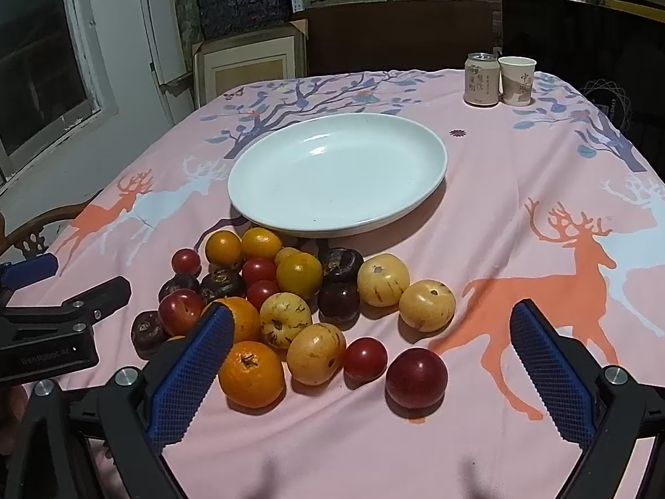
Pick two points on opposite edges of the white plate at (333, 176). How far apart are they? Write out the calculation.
True span ≈ 24.9 cm
Edges: (229, 194), (446, 156)
Span in pixels = √((446 − 229)² + (194 − 156)²) = 220 px
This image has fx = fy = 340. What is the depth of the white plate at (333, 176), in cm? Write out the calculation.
Distance = focal length × true span ÷ span in pixels = 340 × 24.9 ÷ 220 = 38.5 cm
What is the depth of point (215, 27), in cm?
153.5
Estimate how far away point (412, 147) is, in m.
0.438
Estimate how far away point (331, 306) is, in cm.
24.8
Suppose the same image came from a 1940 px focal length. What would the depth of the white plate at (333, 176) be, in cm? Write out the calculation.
Distance = focal length × true span ÷ span in pixels = 1940 × 24.9 ÷ 220 = 219.6 cm
